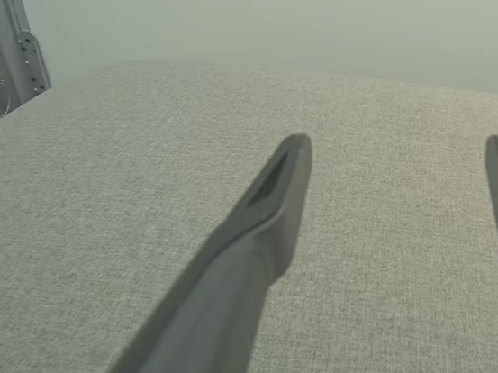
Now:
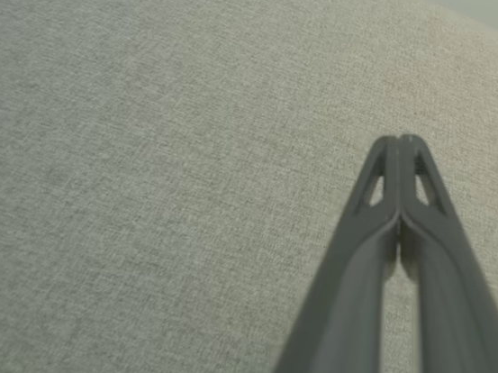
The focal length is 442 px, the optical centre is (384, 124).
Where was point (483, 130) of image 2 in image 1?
[487, 204]
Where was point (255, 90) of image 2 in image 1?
hidden
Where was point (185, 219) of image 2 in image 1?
hidden
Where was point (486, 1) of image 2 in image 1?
[481, 62]
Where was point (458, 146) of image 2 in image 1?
[465, 228]
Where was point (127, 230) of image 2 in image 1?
out of view
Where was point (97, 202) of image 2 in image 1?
out of view
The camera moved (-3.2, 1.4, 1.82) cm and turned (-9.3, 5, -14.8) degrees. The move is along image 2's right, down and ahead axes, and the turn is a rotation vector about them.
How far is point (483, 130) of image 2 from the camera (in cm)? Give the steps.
Match in image 1: (487, 204)
Lens distortion: small
Without the rotation = (487, 204) rotated by (9.3, -5, 14.8) degrees = (432, 149)
Shift in x = 432 - 483 = -51 px
Pixels from centre = 432 - 384 = 48 px
Depth = (focal length · move right - pixels from centre · move ahead) / shift = (442 · (-3.2) - 48 · 1.82) / (-51) = (-1414.4 - 87.36) / (-51) = -1501.76 / (-51) = 29.4 cm
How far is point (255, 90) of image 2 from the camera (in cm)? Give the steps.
Match in image 1: hidden, so can't triangulate
Estimated depth ≈ 24.3 cm
